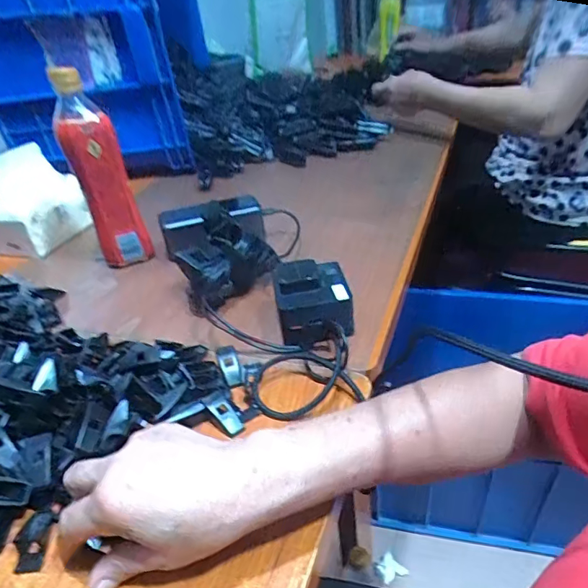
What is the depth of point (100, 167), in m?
0.542
